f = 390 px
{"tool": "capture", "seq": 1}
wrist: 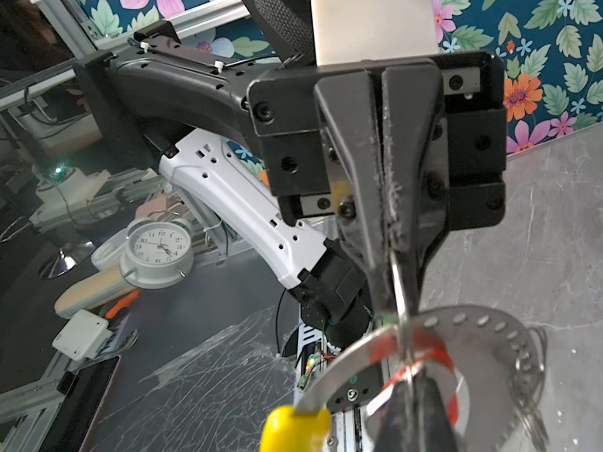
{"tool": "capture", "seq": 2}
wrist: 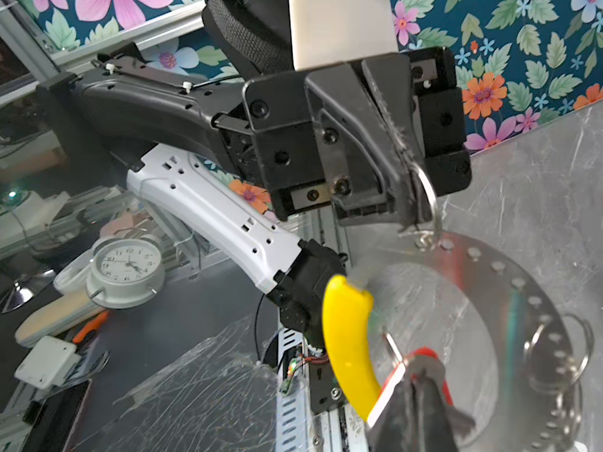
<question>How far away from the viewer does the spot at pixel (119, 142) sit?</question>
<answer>Roughly 46.4 centimetres</answer>
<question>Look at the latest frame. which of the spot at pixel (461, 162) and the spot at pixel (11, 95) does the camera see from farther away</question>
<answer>The spot at pixel (11, 95)</answer>
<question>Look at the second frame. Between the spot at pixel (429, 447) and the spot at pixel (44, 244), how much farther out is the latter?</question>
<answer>Roughly 120.7 centimetres</answer>
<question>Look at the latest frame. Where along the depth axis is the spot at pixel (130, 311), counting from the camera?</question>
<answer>Roughly 84.7 centimetres</answer>
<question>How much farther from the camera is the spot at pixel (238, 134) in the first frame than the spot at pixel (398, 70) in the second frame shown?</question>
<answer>17.5 centimetres</answer>
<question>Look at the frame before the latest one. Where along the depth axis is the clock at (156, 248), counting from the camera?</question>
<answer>Roughly 83.2 centimetres</answer>
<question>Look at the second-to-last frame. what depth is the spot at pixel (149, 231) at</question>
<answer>Roughly 84.9 centimetres</answer>
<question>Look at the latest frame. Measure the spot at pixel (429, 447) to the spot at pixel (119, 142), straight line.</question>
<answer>Roughly 45.8 centimetres</answer>
